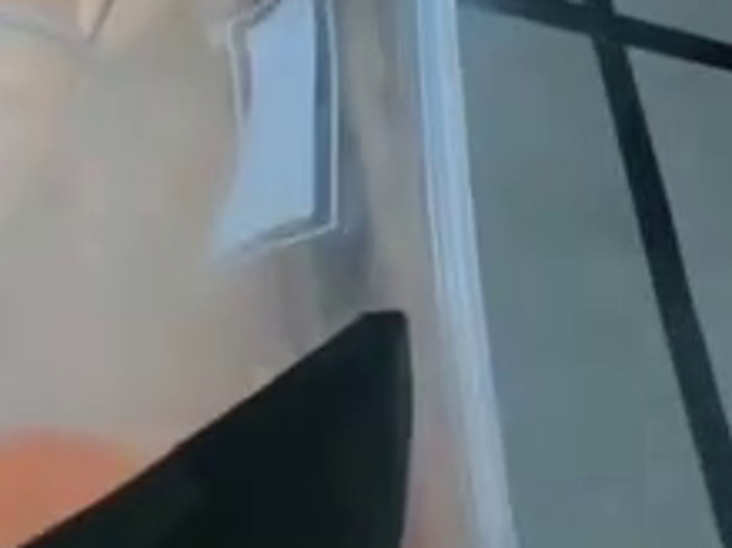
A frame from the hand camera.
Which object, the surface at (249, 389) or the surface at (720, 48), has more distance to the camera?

The surface at (720, 48)

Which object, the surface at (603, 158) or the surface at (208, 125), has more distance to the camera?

The surface at (603, 158)

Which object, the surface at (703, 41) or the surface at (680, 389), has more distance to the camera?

The surface at (703, 41)

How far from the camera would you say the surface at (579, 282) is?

Around 1.56 meters

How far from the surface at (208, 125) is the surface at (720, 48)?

Around 1.84 meters

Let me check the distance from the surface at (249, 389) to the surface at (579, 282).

Around 1.33 meters

